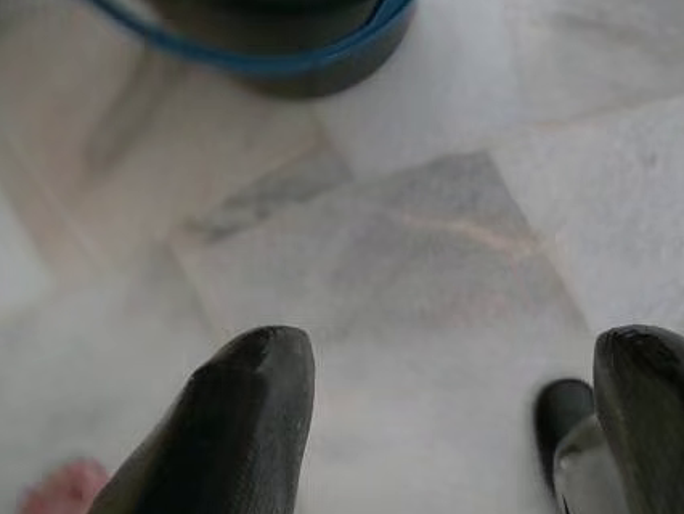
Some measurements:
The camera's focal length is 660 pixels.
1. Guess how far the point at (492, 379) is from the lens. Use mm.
629 millimeters.
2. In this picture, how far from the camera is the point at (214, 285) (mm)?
698 millimeters.
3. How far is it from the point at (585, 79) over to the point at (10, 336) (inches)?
26.3 inches.
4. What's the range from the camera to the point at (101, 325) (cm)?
72.0 centimeters.
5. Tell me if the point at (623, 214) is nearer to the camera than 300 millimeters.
No.
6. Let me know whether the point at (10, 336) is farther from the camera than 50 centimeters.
Yes.
